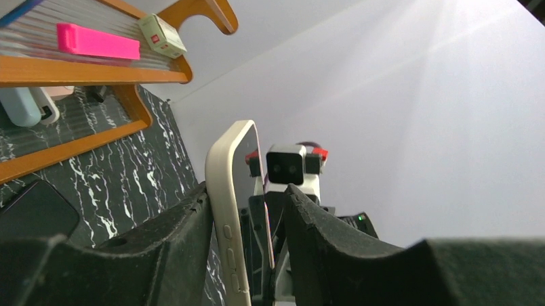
Q1. Q: lateral offset of the dark phone at pixel <38, 215> from the end effector's fingertips.
A1. Something like 0.239 metres to the left.

